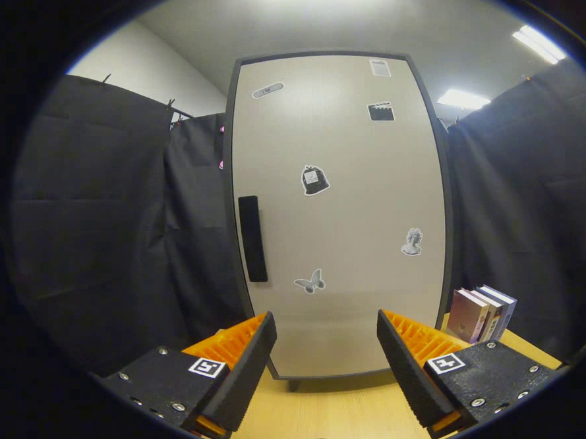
**Question:** What depth would a depth sensor at the camera report for the dark vertical handle @ (252, 238)?
**Answer:** 12.2 in.

**Question:** Camera-to-tall cabinet @ (338, 208) range?
**Answer:** 12.4 in.

**Question:** depth check: the spot at (175, 111) beyond the spot at (389, 97)?
**Answer:** Yes.

**Question:** Give me the range from the camera to the spot at (312, 245).
**Answer:** 12.7 in.

**Question:** Any idea how far the dark vertical handle @ (252, 238) is from the tall cabinet @ (338, 208)?
**Answer:** 5.3 in.

**Question:** Tell me the distance from the viewpoint to the spot at (188, 281).
**Answer:** 38.7 in.

**Question:** Along the viewing direction, how far away is the spot at (168, 322)?
**Answer:** 33.3 in.

**Question:** Tell me how far into the scene the spot at (350, 171) sits, measured from the camera.
**Answer:** 12.2 in.

